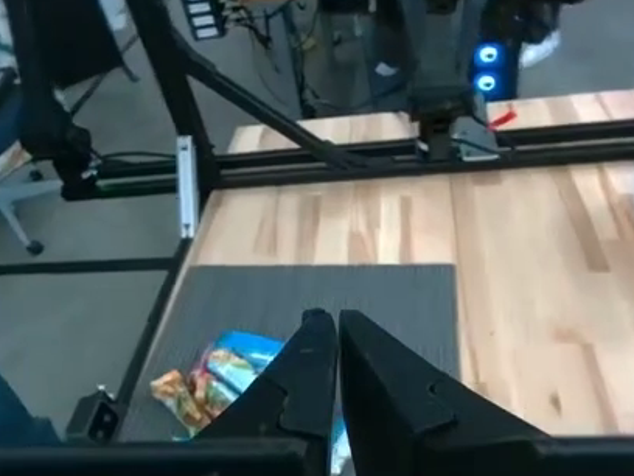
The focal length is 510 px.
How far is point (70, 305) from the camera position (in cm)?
189.4

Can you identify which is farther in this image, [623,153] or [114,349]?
[114,349]

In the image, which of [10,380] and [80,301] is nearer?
[10,380]

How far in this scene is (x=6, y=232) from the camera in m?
2.310

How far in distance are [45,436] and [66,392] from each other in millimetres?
462

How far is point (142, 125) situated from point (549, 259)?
8.669 feet

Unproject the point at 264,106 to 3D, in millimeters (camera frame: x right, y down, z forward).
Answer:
(-75, -187, 725)

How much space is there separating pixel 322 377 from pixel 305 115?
1911mm

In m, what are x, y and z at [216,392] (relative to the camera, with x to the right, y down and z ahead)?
(-0.099, 0.153, 0.494)

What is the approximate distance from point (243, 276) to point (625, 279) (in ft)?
1.490

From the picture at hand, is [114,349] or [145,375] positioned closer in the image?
[145,375]

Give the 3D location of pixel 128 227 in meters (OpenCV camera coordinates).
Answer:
(-0.831, -0.045, 2.195)

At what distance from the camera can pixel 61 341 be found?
1765 mm

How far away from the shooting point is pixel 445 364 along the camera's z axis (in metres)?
0.533

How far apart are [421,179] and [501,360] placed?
0.320 meters

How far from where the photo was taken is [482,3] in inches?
13.98

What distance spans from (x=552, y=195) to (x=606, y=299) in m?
0.182

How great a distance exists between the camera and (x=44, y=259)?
6.992 feet

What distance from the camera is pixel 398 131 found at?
862mm

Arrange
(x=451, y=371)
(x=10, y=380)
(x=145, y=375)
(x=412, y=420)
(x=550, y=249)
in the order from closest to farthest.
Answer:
(x=412, y=420), (x=451, y=371), (x=145, y=375), (x=550, y=249), (x=10, y=380)

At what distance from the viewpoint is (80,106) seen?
10.433ft

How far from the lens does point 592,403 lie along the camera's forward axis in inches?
18.90

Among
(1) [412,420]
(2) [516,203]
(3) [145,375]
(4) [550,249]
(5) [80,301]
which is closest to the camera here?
(1) [412,420]
